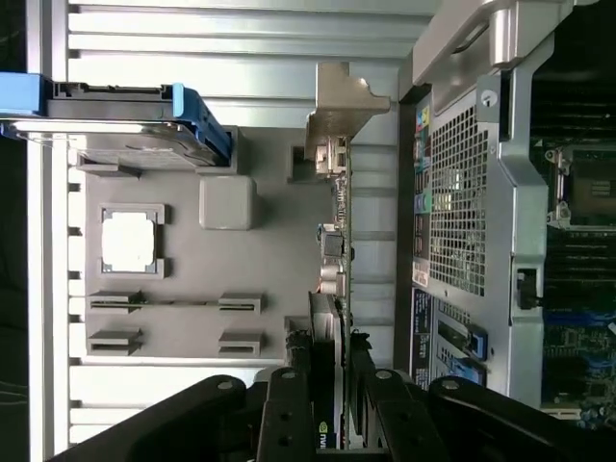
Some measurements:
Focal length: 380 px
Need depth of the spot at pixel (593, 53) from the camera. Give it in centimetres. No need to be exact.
28 centimetres

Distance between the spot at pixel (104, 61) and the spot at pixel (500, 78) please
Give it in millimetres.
328 millimetres

